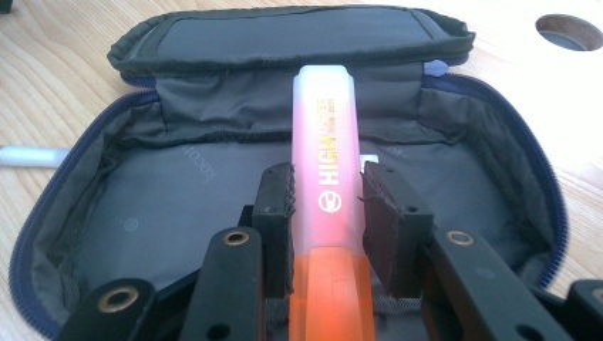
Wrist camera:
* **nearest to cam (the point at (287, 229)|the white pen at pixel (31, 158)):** the point at (287, 229)
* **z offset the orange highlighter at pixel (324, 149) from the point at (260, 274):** 43mm
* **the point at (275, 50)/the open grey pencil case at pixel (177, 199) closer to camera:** the open grey pencil case at pixel (177, 199)
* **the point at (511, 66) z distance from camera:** 225mm
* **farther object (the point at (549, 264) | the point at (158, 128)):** the point at (158, 128)
